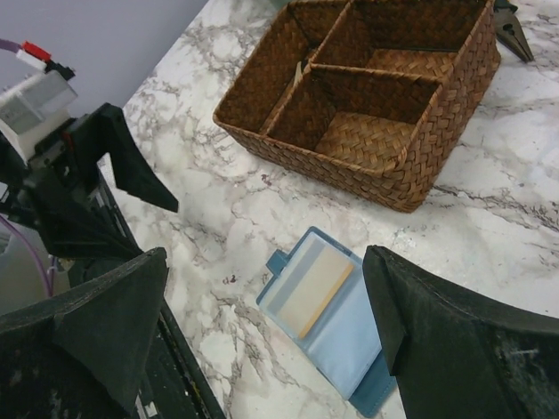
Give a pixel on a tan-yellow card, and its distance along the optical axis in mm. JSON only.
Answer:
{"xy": [311, 283], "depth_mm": 335}

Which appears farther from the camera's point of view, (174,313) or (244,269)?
(174,313)

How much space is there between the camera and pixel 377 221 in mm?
344

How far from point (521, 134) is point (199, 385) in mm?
404

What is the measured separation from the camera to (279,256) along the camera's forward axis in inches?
14.42

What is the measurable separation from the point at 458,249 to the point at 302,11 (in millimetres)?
351

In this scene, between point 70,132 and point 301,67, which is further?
point 301,67

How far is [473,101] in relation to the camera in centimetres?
32.4

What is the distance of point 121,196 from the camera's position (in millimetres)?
638

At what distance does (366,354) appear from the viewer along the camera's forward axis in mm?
279

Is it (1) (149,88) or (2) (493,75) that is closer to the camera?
(2) (493,75)

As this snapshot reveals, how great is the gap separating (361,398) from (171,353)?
24.3 centimetres

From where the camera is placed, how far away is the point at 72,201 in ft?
0.962

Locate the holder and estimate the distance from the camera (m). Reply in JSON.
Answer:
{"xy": [336, 336], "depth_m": 0.305}

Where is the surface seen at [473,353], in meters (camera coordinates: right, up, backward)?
(0.039, -0.029, -0.068)

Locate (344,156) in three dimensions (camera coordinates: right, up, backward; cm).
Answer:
(7.4, 6.0, -39.6)

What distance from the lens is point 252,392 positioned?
1.118 ft

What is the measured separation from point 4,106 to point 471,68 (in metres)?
0.363

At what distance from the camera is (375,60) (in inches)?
16.89
